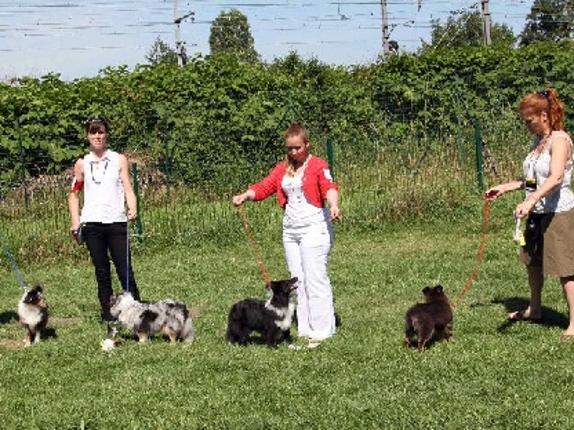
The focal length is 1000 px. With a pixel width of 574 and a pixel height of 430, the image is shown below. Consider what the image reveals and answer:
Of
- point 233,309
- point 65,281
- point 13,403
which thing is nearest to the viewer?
point 13,403

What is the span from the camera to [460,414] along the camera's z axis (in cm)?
596

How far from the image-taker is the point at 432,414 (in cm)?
597

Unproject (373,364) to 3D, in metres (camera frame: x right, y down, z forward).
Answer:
(0.63, 1.09, 7.26)

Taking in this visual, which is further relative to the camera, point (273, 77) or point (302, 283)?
point (273, 77)

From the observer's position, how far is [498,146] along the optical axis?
16.6 meters

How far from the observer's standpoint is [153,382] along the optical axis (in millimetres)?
7103

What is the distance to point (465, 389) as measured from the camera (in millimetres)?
6450

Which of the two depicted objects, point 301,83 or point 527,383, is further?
point 301,83

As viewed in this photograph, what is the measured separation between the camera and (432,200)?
15035 millimetres

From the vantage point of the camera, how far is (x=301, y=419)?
603 centimetres

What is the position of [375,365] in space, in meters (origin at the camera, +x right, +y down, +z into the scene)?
(0.64, 1.09, 7.21)

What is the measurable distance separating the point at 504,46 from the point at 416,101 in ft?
22.8

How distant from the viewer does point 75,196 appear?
913 cm

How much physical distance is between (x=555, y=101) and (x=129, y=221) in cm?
387

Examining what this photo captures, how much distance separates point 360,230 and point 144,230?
3.21 metres

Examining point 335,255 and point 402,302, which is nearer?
point 402,302

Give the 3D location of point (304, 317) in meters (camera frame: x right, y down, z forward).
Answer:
(0.15, 0.86, 8.40)

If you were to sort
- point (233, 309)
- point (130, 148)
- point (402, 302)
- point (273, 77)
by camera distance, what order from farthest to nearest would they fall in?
point (273, 77), point (130, 148), point (402, 302), point (233, 309)

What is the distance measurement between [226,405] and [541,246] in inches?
122

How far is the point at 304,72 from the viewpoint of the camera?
28567mm

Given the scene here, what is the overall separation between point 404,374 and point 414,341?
1040mm

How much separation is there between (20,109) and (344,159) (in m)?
6.68
